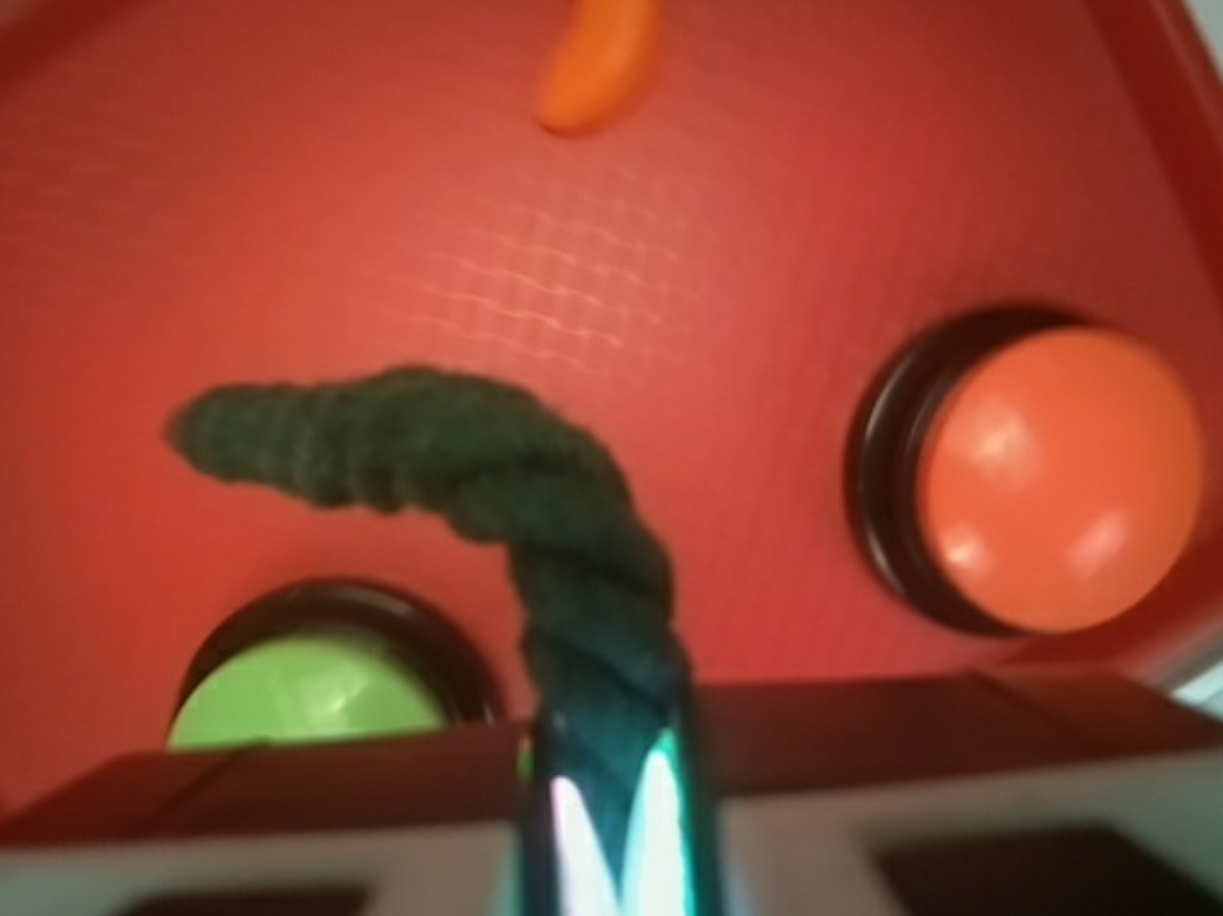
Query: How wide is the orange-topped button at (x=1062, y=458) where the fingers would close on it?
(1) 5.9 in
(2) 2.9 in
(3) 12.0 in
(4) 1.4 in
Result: (2)
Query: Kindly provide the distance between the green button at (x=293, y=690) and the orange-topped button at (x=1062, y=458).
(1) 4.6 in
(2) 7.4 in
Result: (2)
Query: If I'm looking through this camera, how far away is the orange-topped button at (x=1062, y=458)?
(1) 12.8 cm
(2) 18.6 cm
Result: (2)
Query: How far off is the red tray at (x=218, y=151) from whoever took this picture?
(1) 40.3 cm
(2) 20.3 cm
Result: (2)
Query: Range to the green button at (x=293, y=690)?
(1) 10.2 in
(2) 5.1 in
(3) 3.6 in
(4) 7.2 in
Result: (4)
